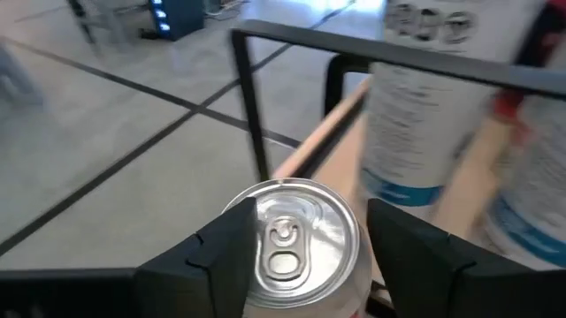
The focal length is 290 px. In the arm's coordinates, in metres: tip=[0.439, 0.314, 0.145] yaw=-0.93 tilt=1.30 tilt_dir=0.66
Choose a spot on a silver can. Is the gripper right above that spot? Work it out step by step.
Silver can: pixel (292, 247)
Where the gripper would land: (312, 211)
Offset right in the image ≈ -0.009 m
Offset up in the image ≈ -0.015 m
Image right, in the arm's axes = (cos(yaw), sin(yaw)) = (cos(-0.93), sin(-0.93)) = (0.598, -0.802)
Image up, in the arm's axes = (-sin(yaw), cos(yaw)) = (0.802, 0.598)
Move = offset right × image right + offset up × image up = -0.009 × (0.598, -0.802) + (-0.015) × (0.802, 0.598) = (-0.017, -0.002) m
Goal = tip + move = (0.439, 0.314) + (-0.017, -0.002) = (0.422, 0.312) m
Distance to move = √((-0.017)² + (-0.002)²) = 0.017 m
Lined up (within 0.02 m)? 0.017 < 0.02, so yes
